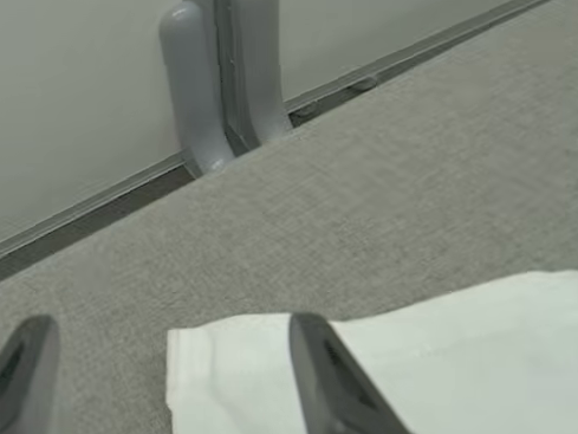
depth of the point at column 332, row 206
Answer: 22.3 centimeters
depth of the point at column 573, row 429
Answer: 16.1 centimeters
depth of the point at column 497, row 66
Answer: 27.7 centimeters
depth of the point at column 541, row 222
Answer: 21.5 centimeters
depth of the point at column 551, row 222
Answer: 21.5 centimeters
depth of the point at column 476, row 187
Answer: 22.6 centimeters
